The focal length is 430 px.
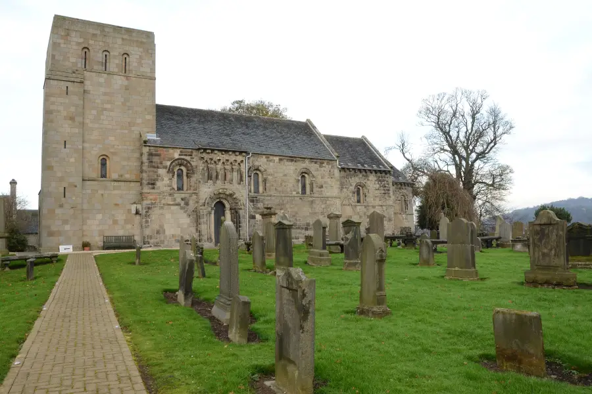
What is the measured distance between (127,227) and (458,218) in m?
21.9

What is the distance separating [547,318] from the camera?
844 cm

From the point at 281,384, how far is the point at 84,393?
2423 millimetres

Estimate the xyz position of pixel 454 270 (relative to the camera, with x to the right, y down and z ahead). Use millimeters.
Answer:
(5217, 2440, 14086)

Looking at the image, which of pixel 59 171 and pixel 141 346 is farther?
pixel 59 171

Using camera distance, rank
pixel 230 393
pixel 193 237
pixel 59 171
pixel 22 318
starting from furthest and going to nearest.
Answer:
pixel 59 171 > pixel 193 237 > pixel 22 318 > pixel 230 393

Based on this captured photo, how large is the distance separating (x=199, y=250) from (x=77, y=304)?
6545 mm

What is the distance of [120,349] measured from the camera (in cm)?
708

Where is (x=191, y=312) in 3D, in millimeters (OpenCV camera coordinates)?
(-2401, 2674, 9836)

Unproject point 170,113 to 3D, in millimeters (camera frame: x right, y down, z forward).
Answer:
(-9572, -6356, 32625)

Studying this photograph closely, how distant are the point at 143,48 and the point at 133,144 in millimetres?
7144

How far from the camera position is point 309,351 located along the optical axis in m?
5.21

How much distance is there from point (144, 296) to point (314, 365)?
7067 millimetres

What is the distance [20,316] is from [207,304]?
13.5ft

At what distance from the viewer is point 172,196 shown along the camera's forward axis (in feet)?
94.7

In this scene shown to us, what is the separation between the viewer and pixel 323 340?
7.33 meters

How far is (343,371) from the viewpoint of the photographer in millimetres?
5828

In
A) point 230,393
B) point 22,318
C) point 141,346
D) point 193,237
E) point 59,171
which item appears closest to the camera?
point 230,393

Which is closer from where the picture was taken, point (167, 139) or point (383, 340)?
point (383, 340)

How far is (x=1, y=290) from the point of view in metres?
13.4

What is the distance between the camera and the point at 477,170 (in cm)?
4353

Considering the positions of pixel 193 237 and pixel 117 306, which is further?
pixel 193 237

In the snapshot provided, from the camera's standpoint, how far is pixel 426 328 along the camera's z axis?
805 centimetres
